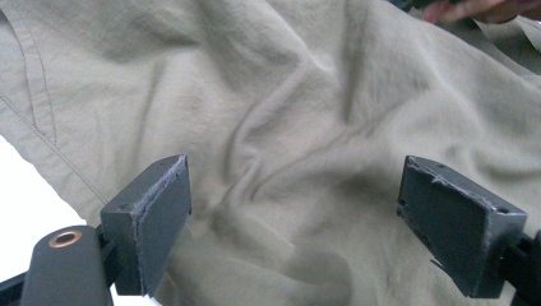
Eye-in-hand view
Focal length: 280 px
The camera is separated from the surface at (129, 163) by 140mm.
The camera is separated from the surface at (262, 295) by 110mm.
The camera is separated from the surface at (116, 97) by 166mm.
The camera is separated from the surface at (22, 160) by 133mm.
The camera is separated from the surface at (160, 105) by 160mm.
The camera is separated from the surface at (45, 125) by 142mm.
